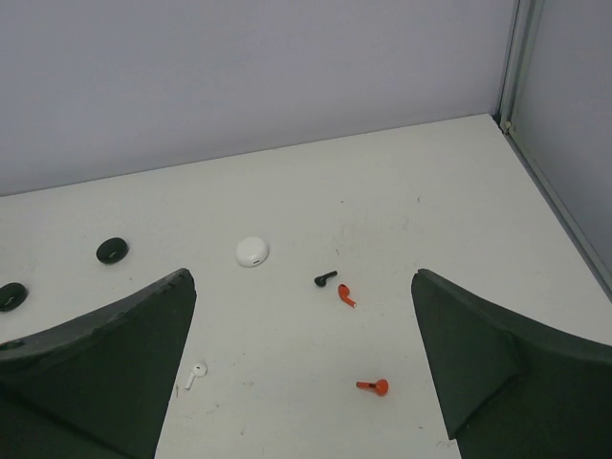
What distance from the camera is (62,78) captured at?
65.7 centimetres

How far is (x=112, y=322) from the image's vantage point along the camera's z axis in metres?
0.090

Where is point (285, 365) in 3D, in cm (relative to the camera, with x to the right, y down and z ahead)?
(-2.5, 15.1, 42.1)

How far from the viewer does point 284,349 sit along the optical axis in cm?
43.6

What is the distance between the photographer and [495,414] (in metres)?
0.086

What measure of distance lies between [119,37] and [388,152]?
0.488m

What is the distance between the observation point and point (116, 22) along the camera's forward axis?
58.8 centimetres

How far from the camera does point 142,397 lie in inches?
4.03

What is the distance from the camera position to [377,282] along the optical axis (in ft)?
1.549

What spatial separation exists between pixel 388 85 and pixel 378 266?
13.89 inches

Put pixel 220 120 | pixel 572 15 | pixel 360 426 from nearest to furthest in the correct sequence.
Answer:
pixel 360 426
pixel 572 15
pixel 220 120

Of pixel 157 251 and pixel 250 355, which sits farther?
pixel 157 251

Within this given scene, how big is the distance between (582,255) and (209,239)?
52.0cm

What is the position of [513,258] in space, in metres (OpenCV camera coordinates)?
(0.253, 0.033, 0.456)

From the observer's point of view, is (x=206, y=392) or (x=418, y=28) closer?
(x=206, y=392)

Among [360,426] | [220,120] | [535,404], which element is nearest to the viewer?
[535,404]

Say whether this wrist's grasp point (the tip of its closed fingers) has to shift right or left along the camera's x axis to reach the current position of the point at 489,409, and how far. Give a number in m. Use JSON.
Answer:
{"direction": "right", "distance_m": 0.045}

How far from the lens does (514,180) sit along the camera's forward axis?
544 mm

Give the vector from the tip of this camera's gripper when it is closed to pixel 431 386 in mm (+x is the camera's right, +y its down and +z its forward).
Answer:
(127, 138, 224)

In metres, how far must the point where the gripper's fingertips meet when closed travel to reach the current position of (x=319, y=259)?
0.369

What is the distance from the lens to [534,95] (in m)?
0.590

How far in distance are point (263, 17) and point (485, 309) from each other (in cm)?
61.1

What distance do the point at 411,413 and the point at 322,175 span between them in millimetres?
402

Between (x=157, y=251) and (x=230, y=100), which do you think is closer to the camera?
(x=157, y=251)

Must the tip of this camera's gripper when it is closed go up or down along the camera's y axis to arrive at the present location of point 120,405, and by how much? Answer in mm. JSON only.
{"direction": "down", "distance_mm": 25}

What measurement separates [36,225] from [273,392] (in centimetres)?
61.8

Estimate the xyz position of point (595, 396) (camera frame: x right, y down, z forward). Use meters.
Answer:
(0.044, 0.025, 0.057)
